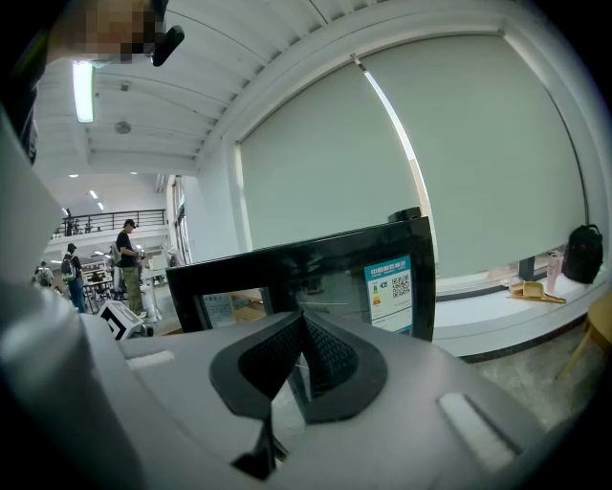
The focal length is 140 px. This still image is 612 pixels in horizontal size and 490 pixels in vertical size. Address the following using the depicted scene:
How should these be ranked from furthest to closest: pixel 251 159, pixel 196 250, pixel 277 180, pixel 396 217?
pixel 196 250
pixel 251 159
pixel 277 180
pixel 396 217

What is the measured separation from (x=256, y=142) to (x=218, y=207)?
0.971 metres

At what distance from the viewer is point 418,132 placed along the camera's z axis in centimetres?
68.3

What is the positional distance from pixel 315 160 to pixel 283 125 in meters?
0.610

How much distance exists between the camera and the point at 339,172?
1052 millimetres

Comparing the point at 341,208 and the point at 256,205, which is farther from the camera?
the point at 256,205

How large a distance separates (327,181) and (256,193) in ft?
2.870

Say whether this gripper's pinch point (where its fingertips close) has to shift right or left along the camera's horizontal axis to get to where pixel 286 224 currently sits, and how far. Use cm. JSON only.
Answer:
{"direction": "left", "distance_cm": 17.0}

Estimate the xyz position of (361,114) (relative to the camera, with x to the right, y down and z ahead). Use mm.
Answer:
(447, -992, 865)

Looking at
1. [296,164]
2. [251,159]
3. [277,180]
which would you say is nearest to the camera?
[296,164]

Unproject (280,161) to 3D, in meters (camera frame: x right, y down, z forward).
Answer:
(-0.240, -0.814, 1.341)

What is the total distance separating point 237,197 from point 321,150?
3.673 feet

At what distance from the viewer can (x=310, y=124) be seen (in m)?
1.112

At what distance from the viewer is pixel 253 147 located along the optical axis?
5.042 ft

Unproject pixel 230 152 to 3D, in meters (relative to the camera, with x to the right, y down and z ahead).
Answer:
(-0.963, -1.171, 1.604)

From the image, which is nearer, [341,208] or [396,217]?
[396,217]

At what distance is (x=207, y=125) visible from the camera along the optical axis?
57.33 inches

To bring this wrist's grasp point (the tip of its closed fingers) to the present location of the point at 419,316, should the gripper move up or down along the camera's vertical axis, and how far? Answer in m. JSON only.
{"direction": "down", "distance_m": 0.035}

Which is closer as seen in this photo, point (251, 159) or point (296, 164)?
point (296, 164)

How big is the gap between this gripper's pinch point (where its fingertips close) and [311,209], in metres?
1.176

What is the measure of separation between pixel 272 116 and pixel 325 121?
74.5 centimetres

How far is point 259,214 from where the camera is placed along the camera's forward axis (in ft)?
5.235

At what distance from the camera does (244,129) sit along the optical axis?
4.907 feet

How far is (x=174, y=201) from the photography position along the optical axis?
4508 millimetres

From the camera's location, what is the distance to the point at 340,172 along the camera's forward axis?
104.7cm

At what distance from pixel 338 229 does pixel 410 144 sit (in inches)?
31.80

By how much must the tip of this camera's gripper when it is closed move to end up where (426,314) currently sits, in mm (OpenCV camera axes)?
(156, 35, 28)
